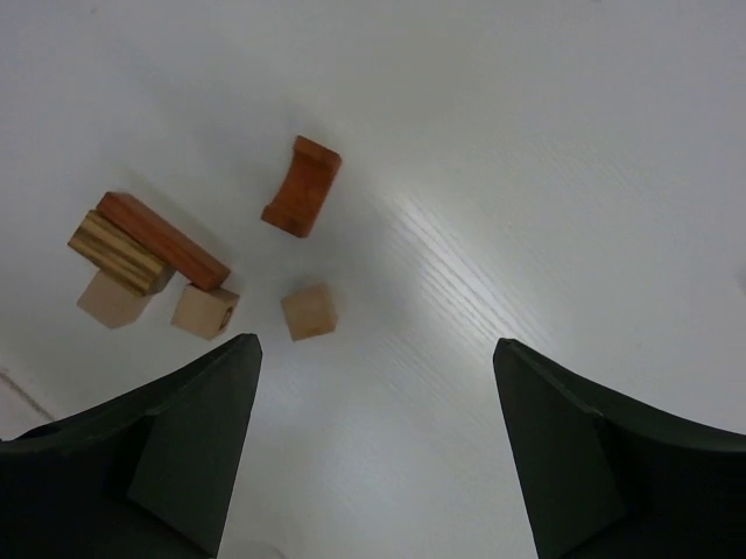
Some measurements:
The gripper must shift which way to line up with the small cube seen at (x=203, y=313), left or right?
I'd say left.

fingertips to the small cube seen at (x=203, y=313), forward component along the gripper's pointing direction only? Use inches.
About 4.1 in.

